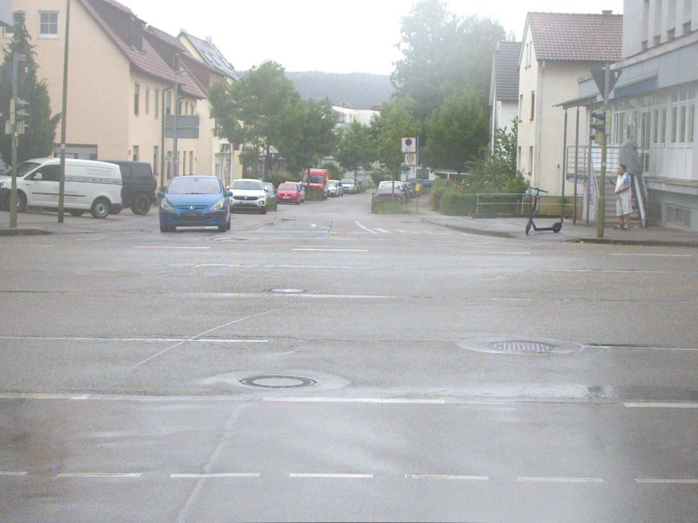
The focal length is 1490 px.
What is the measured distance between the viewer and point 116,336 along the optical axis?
16316 mm

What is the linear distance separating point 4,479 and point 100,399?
11.0 ft

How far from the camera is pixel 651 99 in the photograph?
48253 millimetres

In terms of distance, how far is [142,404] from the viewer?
488 inches

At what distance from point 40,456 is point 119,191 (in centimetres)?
3870

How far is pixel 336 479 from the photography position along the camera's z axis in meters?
9.30

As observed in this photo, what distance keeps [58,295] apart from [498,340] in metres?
6.81

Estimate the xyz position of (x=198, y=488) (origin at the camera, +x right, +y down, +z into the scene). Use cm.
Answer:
(-88, 133, 880)

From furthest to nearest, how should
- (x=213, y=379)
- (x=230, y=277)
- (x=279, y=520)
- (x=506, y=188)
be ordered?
(x=506, y=188)
(x=230, y=277)
(x=213, y=379)
(x=279, y=520)

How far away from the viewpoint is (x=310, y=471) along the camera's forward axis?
936 cm

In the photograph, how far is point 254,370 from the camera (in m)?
14.2

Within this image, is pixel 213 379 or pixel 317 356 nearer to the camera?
pixel 213 379

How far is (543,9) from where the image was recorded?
3064 inches

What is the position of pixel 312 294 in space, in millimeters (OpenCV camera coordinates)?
(-506, 454, 20715)

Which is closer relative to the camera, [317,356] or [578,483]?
[578,483]

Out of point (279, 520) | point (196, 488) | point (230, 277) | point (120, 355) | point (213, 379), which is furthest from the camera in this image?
point (230, 277)

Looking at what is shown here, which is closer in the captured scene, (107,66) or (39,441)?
(39,441)

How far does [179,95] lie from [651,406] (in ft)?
221

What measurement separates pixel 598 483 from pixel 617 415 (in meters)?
2.91

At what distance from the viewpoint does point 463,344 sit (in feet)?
52.3

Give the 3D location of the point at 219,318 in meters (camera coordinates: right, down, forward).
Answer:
(-1.55, 0.68, 17.87)

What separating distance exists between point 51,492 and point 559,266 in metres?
17.3

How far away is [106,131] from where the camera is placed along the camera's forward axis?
6591cm
